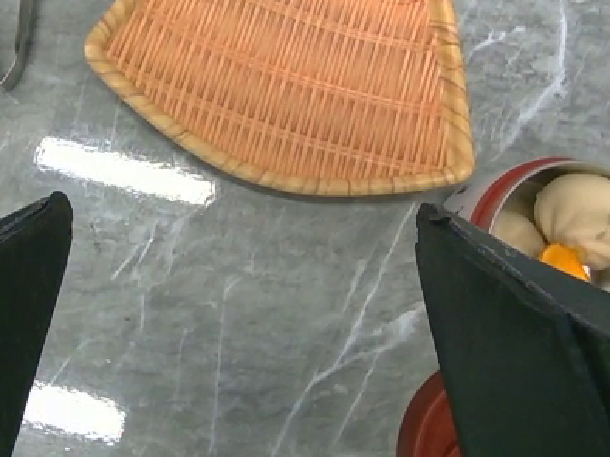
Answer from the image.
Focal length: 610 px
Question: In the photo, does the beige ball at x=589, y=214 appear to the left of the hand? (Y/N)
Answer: N.

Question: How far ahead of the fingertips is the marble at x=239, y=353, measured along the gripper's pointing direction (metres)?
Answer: It's 0.048 metres.

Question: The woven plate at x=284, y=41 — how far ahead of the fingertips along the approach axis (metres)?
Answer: 0.209 metres from the fingertips.

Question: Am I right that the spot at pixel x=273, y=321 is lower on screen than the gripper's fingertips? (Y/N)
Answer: Y.

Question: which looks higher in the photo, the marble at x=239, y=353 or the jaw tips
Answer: In the photo, the jaw tips appear higher than the marble at x=239, y=353.

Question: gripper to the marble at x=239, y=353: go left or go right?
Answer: Left, no doubt.

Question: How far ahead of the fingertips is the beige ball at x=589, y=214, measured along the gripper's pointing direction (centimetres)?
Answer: About 9.3 centimetres.

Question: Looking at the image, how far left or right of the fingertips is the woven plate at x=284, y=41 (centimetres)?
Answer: Should be 1.5 centimetres right.

